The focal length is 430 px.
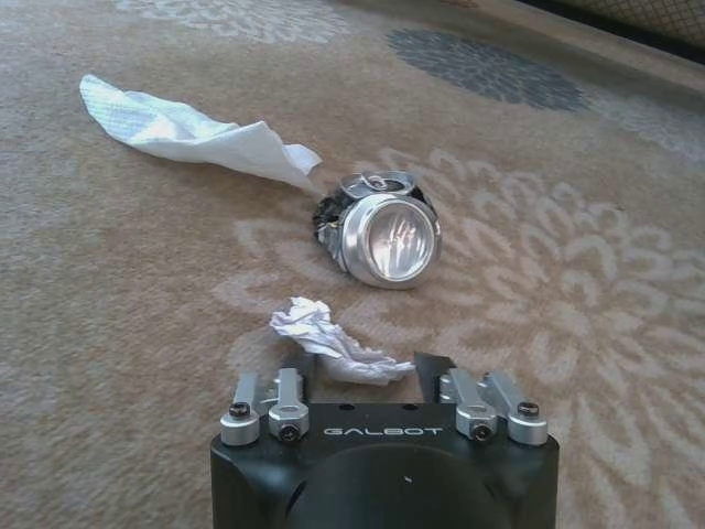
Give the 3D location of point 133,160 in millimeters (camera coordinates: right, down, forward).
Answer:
(-158, -80, 318)

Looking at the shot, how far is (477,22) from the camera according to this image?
1.078 metres

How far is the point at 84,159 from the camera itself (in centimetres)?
30.7

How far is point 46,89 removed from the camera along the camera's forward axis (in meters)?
0.371

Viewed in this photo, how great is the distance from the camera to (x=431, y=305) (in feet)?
0.895

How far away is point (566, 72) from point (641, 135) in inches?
11.88

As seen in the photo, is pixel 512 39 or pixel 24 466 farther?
pixel 512 39

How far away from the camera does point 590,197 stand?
445 millimetres

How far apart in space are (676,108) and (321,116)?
2.602 ft

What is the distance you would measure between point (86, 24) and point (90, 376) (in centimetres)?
49.9

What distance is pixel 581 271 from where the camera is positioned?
33.8 cm

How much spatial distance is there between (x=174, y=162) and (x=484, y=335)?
0.254 metres

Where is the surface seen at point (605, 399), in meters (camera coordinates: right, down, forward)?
(0.148, 0.076, 0.245)

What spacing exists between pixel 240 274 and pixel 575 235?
0.295m

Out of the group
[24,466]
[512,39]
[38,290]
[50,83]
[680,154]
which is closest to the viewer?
[24,466]

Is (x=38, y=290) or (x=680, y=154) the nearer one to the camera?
(x=38, y=290)

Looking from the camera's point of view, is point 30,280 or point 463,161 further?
point 463,161

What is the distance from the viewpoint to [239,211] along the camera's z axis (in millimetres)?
300

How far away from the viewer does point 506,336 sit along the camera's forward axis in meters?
0.267

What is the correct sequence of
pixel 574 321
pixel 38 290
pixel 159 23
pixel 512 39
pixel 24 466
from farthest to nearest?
1. pixel 512 39
2. pixel 159 23
3. pixel 574 321
4. pixel 38 290
5. pixel 24 466

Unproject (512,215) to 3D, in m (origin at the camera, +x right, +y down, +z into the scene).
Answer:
(0.147, -0.046, 0.382)

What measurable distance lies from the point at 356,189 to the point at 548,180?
0.882 ft

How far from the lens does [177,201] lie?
11.57 inches
